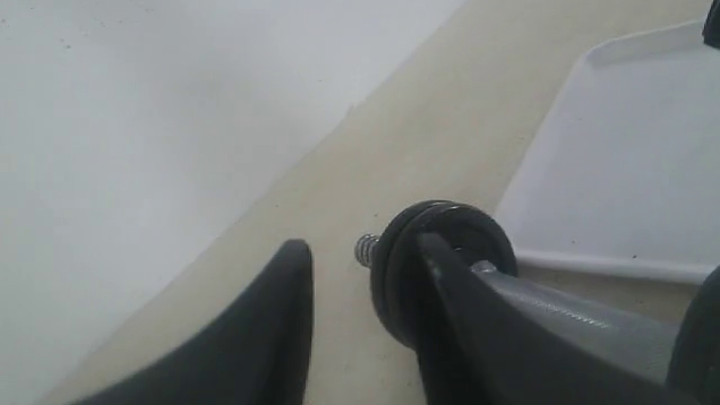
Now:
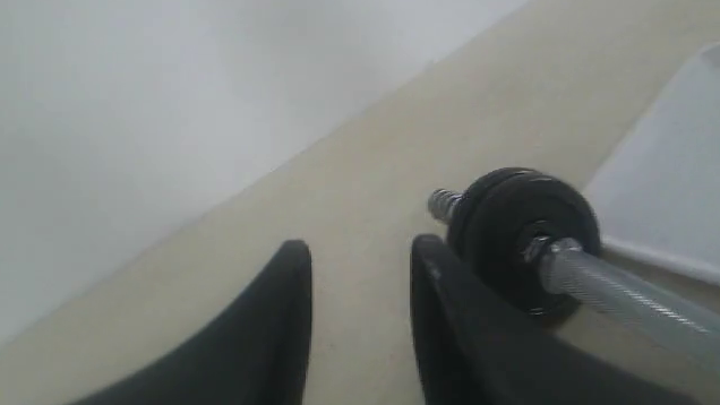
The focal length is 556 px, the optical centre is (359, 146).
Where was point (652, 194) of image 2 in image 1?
[559, 201]
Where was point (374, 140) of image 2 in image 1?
[303, 197]
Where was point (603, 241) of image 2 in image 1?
[517, 256]
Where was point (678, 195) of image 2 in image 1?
[581, 197]
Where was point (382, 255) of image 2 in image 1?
[323, 314]
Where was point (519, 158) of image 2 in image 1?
[438, 189]
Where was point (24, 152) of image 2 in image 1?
out of view
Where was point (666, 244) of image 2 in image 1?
[577, 248]
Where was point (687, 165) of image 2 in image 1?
[585, 167]
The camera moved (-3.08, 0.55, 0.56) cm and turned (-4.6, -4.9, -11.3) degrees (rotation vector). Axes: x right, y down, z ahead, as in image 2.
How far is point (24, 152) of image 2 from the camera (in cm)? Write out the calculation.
In image 1: out of view, so can't triangulate
Estimated depth ~ 56.4 cm
